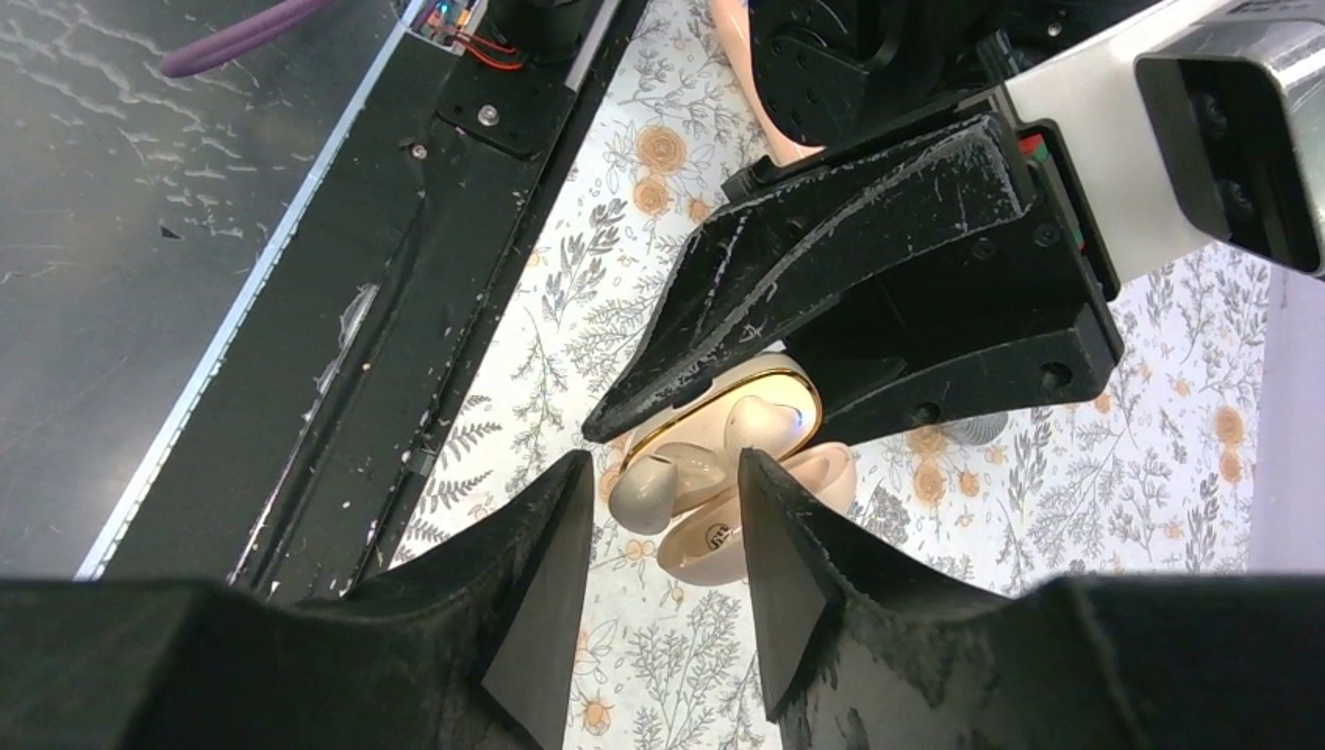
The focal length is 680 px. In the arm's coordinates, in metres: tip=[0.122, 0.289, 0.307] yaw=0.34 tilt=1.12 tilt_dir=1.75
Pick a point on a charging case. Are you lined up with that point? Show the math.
Charging case: at (757, 410)
Where the gripper would land if it went straight down: (655, 468)
Gap right in the image ~ 0.023 m
Gap up in the image ~ 0.013 m
Image right, in the arm's axes = (cos(yaw), sin(yaw)) = (cos(0.34), sin(0.34)) = (0.943, 0.333)
Image up, in the arm's axes = (-sin(yaw), cos(yaw)) = (-0.333, 0.943)
Move = gap right * image right + gap up * image up = 0.023 * (0.943, 0.333) + 0.013 * (-0.333, 0.943) = (0.017, 0.020) m
Target = tip + move = (0.122, 0.289) + (0.017, 0.020) = (0.139, 0.309) m
Distance to move = sqrt(0.017**2 + 0.020**2) = 0.026 m
Lined up (within 0.02 m)? 0.026 >= 0.02, so no
